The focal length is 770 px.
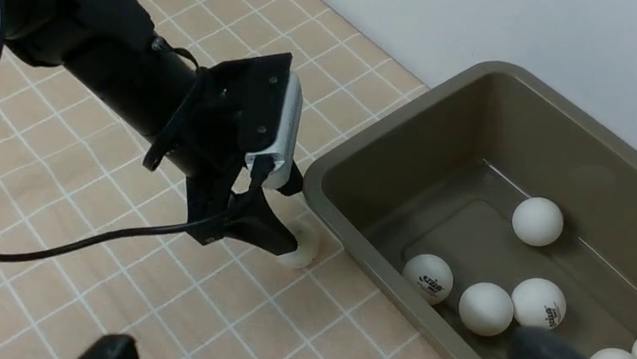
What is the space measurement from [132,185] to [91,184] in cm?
3.6

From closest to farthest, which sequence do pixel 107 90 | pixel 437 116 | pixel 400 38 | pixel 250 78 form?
pixel 107 90, pixel 250 78, pixel 437 116, pixel 400 38

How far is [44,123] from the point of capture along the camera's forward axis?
72.8 centimetres

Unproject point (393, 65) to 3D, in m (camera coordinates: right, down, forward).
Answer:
(0.078, -0.119, 0.802)

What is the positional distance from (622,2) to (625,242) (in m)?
0.20

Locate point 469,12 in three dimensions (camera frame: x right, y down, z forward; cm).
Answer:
(13.4, -14.9, 69.2)

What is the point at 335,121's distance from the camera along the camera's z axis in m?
0.75

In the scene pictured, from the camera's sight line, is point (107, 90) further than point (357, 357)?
No

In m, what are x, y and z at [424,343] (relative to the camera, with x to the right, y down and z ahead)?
(0.083, 0.128, 0.605)

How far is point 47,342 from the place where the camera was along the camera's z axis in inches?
23.30

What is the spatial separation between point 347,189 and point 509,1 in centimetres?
20.8

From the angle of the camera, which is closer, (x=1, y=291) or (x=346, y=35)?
(x=1, y=291)

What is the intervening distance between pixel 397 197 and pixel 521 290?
13.4cm

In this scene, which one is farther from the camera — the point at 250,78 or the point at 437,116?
the point at 437,116

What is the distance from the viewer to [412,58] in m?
0.79

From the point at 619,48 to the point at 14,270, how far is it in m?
0.51

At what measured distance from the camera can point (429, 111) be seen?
645 mm

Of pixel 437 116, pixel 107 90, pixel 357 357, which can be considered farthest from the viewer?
pixel 437 116

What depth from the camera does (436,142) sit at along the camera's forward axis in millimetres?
676

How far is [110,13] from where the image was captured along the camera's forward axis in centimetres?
45.3

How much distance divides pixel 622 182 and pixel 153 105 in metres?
0.38

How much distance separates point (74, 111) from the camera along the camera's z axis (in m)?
0.74

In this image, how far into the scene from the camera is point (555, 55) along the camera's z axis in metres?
0.64
